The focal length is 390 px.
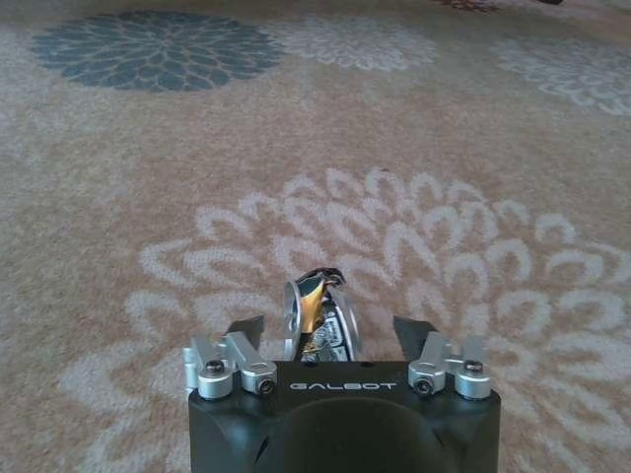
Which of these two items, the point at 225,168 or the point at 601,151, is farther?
the point at 601,151

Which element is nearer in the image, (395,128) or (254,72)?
(395,128)

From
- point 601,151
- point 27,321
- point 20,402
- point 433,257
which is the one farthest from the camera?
point 601,151

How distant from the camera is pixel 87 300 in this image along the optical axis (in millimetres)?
258

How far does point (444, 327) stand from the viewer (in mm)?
270

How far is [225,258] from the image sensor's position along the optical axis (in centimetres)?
29.6

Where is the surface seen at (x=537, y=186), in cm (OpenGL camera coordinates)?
(24.5, 5.7, -41.4)

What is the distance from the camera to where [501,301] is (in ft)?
0.960

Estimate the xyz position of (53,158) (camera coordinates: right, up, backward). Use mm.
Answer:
(-248, 78, -368)

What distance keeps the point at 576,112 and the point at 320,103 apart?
1.278 feet

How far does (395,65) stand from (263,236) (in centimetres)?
46.5

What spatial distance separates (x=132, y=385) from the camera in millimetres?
219

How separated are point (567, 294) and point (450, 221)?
0.110m

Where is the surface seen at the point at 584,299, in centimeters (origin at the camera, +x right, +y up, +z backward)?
(21.6, -4.7, -30.2)

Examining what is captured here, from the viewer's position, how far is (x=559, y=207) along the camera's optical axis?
0.390 m

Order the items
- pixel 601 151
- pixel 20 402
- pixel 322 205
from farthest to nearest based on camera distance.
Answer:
pixel 601 151
pixel 322 205
pixel 20 402

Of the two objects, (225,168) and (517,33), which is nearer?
(225,168)

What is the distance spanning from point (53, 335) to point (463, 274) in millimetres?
292

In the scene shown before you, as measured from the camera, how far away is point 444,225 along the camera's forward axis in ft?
1.151

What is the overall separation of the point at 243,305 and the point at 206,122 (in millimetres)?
263

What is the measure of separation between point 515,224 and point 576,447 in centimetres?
20.1

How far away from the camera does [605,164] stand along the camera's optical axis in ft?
1.528

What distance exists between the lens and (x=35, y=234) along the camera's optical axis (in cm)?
29.5
